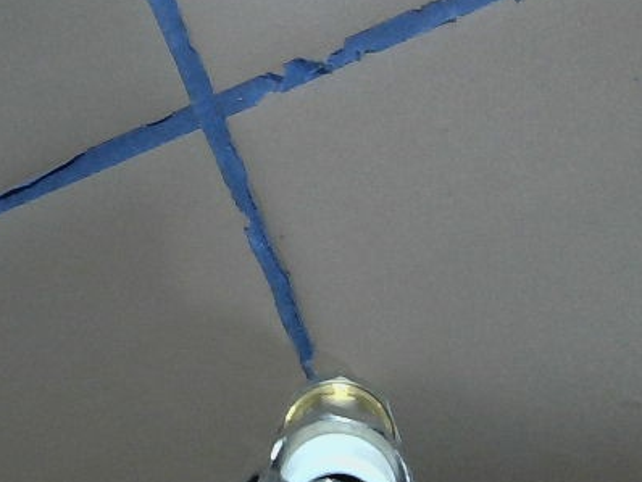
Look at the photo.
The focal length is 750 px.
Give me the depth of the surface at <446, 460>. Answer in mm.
about 292 millimetres
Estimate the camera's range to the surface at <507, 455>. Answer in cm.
about 29.2 centimetres
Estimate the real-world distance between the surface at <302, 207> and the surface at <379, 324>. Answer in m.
about 0.054 metres
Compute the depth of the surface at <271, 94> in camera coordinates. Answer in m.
about 0.287 metres
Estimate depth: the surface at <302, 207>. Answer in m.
about 0.289 metres
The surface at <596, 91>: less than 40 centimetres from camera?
yes
